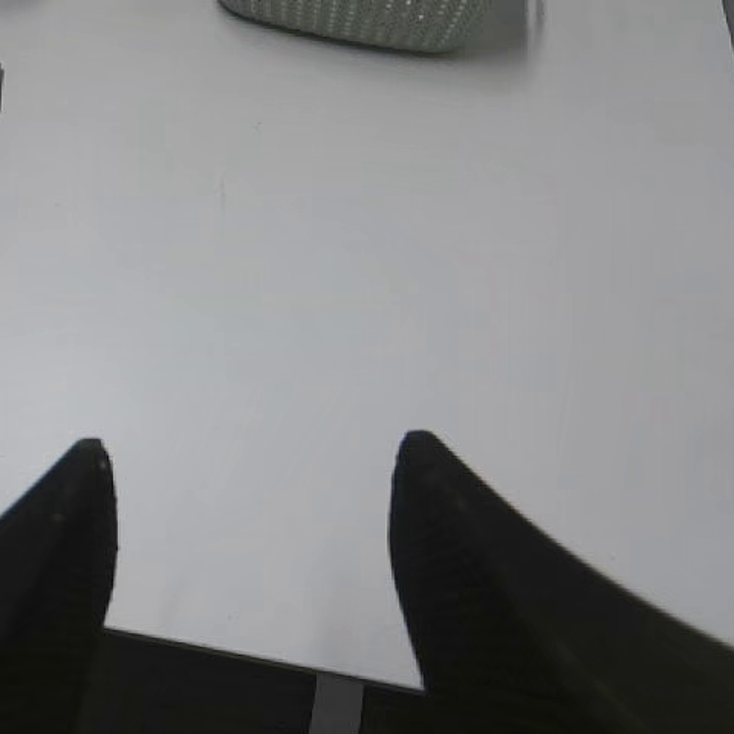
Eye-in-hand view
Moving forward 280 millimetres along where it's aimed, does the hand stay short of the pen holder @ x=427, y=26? yes
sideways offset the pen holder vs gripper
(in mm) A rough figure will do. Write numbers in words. right one hundred thirteen millimetres
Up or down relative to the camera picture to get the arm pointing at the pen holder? up
